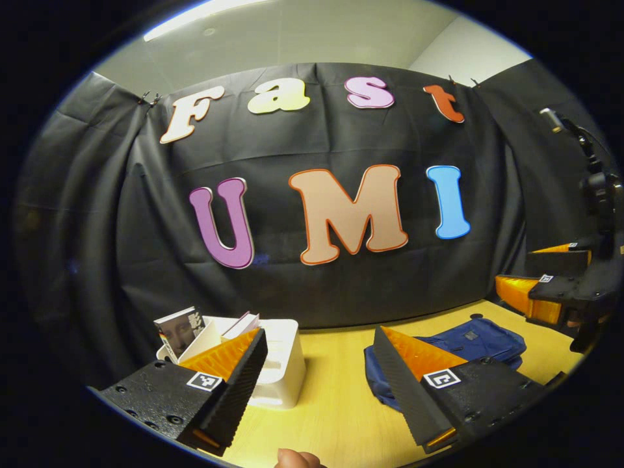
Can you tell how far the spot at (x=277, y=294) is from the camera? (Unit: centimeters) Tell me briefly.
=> It's roughly 68.3 centimeters from the lens.
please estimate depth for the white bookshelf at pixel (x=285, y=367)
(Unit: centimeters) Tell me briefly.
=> 33.2 centimeters.
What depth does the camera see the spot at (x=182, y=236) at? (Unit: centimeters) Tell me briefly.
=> About 66.4 centimeters.
